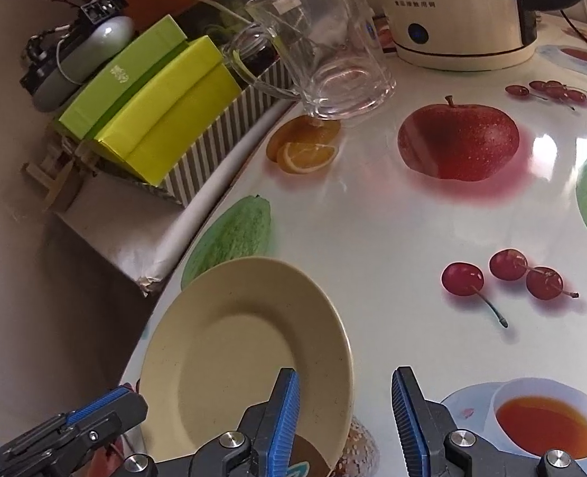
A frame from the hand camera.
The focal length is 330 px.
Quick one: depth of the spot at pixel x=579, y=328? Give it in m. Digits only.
0.099
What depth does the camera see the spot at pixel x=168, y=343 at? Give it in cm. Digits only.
19.5
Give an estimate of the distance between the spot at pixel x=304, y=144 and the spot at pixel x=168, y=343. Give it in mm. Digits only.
176
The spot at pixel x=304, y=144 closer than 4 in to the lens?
no
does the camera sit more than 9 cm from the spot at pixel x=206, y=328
yes
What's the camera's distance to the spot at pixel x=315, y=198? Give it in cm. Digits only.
21.4
